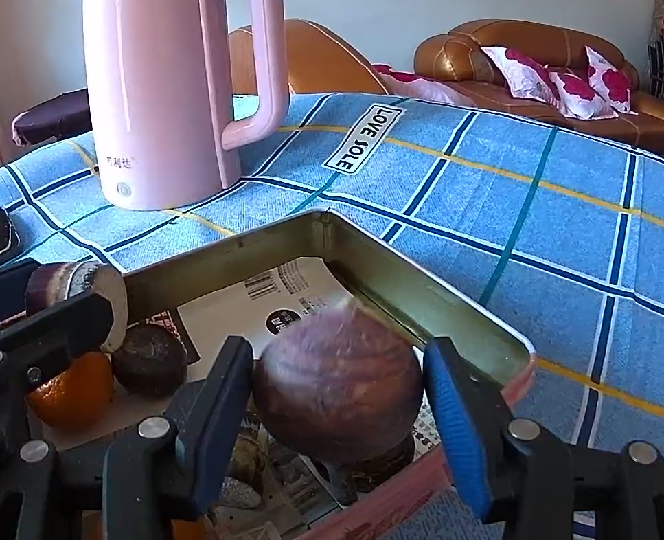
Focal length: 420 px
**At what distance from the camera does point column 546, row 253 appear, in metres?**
Looks like 0.257 metres.

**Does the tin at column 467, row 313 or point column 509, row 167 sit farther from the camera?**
The more distant is point column 509, row 167.

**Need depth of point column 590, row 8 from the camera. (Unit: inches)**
The camera is 94.8 inches from point column 590, row 8.

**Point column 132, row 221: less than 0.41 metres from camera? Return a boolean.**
true

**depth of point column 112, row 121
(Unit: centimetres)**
It's 29.9 centimetres away.

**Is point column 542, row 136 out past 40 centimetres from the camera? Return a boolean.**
false

